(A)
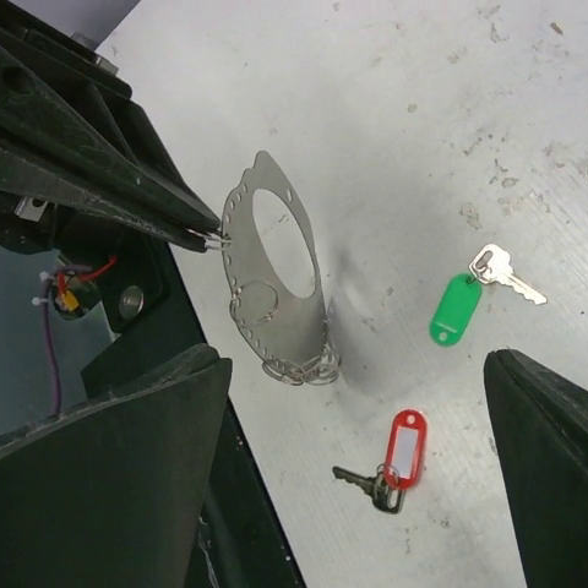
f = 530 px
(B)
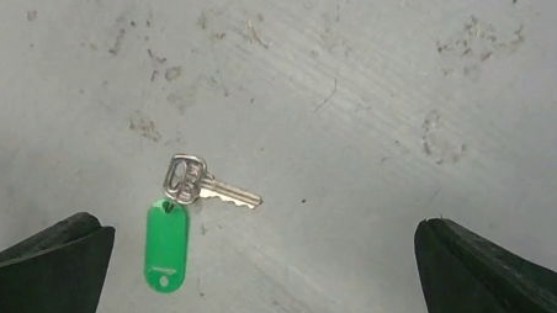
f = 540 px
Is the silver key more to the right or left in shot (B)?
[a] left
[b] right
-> [a]
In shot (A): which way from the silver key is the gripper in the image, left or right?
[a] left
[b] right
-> [a]
